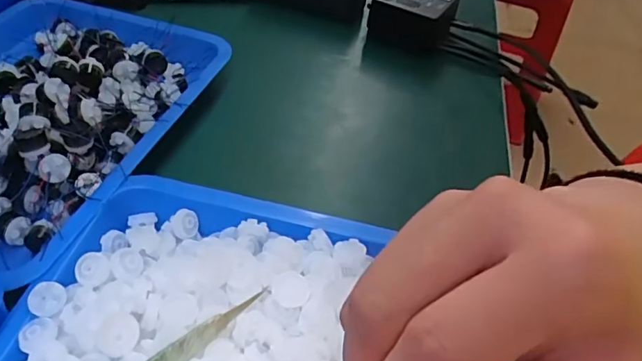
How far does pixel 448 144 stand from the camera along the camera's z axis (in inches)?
18.85

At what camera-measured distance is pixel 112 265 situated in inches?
12.01

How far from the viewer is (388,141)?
0.47 metres

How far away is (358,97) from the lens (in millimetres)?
508

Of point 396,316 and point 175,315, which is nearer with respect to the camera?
point 396,316

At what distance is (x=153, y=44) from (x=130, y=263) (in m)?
0.27

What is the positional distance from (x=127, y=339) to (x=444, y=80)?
41.1cm

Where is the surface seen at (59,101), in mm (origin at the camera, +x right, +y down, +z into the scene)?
(-198, -60, 365)

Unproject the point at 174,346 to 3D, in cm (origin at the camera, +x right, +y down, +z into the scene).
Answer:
(-7.4, 8.4, 25.6)

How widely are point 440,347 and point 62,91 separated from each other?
1.144 feet

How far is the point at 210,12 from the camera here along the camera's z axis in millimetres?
591

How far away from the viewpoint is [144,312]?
0.29m

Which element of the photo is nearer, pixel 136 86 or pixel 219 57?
pixel 136 86

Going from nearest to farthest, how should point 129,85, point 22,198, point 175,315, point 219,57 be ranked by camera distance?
point 175,315, point 22,198, point 129,85, point 219,57

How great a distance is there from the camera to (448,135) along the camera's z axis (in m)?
0.49

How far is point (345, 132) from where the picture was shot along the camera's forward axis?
46.9cm

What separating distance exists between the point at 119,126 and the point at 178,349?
19.3cm

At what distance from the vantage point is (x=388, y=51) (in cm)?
57.1

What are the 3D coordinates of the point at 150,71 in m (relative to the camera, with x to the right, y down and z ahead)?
(-0.159, -0.102, 0.459)

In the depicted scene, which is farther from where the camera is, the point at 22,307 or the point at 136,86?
the point at 136,86

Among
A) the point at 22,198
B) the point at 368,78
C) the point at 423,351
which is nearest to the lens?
the point at 423,351

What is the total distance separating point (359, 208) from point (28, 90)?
27.1 cm

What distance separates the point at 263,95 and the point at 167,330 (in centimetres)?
28.6
